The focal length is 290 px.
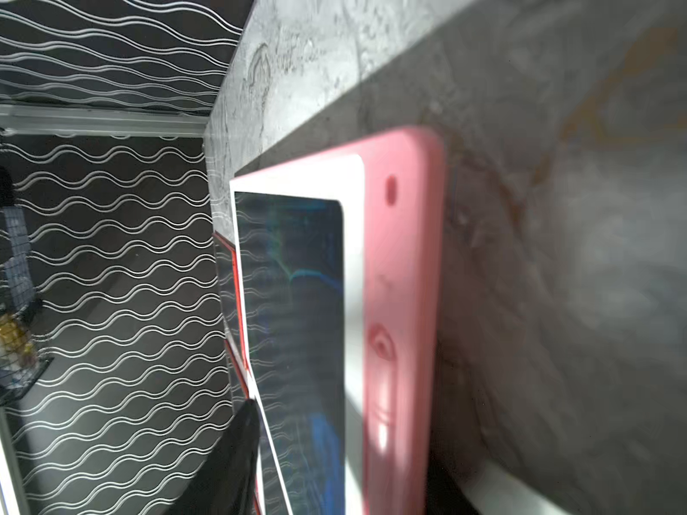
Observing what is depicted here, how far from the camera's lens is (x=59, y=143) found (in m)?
0.450

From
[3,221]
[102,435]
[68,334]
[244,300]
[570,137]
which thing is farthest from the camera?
[102,435]

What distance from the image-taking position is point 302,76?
0.424 ft

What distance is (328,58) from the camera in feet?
0.353

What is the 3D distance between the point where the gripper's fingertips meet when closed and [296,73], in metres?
0.139

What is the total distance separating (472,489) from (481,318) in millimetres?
40

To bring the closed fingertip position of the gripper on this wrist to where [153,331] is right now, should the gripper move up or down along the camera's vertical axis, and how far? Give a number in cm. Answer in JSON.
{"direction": "down", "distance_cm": 9.1}

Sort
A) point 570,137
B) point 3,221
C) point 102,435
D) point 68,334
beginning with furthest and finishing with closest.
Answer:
point 102,435 → point 68,334 → point 3,221 → point 570,137

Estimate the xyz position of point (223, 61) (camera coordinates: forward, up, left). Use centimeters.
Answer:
(31.5, 20.8, 13.7)

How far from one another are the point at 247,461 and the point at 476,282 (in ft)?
0.224

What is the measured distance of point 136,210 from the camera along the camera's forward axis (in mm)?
522

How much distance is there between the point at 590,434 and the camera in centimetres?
5.0

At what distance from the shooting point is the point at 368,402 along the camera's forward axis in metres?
0.076

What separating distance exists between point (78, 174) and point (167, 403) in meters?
0.453

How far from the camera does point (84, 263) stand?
1.613 ft

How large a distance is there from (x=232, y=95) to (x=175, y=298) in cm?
45.6

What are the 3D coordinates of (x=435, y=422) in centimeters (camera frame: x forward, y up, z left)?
(8.0, -4.1, -2.4)

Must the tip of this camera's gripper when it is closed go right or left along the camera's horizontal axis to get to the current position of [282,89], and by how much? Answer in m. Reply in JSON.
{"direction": "left", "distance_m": 0.027}

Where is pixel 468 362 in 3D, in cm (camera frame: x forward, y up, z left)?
(6.8, -2.2, -2.8)

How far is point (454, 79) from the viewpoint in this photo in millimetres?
63

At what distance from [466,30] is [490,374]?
6.6 centimetres

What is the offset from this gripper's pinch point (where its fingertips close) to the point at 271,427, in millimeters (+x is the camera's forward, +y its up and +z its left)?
(130, -76, 51)

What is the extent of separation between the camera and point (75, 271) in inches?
19.16

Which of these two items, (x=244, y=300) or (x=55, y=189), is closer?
(x=244, y=300)

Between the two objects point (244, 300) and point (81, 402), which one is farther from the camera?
point (81, 402)

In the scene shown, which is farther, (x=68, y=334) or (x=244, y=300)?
(x=68, y=334)

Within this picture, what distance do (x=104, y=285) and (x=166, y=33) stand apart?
44.8cm
